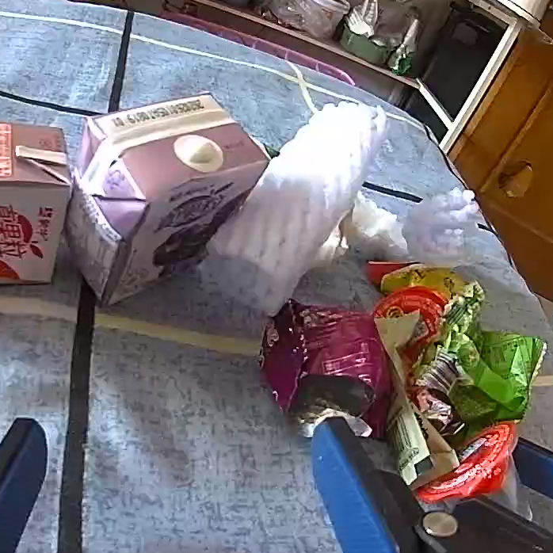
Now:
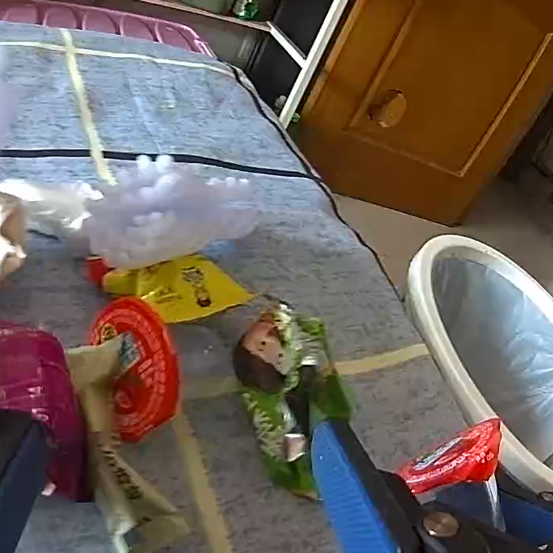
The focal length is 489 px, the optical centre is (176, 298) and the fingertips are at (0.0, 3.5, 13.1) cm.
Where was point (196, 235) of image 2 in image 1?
[466, 254]
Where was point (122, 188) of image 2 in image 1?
[439, 207]
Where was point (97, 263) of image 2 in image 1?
[378, 264]
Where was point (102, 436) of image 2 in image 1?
[404, 390]
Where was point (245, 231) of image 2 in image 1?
[467, 263]
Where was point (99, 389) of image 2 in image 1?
[400, 353]
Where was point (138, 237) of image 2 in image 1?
[445, 244]
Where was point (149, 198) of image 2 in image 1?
[457, 218]
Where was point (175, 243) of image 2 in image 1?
[460, 255]
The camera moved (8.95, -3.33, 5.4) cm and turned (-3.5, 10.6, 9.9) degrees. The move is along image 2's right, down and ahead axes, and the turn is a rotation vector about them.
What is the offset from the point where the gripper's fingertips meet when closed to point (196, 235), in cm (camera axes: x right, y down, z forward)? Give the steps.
Match in image 1: (466, 254)
Lens distortion: too large to triangulate
Estimated depth ≈ 19.2 cm
Right of the camera = (x − centre x) × depth / focal length = (196 − 176) × 19.2 / 489 = 0.8 cm
Down from the camera = (y − centre y) × depth / focal length = (235 − 298) × 19.2 / 489 = -2.5 cm
From the fingertips = (right, down, depth) − fingertips = (0.8, -2.5, 19.2) − (0.0, 3.5, 13.1) = (0.8, -6.0, 6.1) cm
Between the fingers? no
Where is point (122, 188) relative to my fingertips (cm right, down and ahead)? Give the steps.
Match in image 1: (439, 207)
Lens distortion: too large to triangulate
Estimated depth ≈ 15.6 cm
Right of the camera = (x − centre x) × depth / focal length = (122 − 176) × 15.6 / 489 = -1.7 cm
Down from the camera = (y − centre y) × depth / focal length = (188 − 298) × 15.6 / 489 = -3.5 cm
From the fingertips = (right, down, depth) − fingertips = (-1.7, -3.5, 15.6) − (0.0, 3.5, 13.1) = (-1.7, -7.0, 2.5) cm
Between the fingers? no
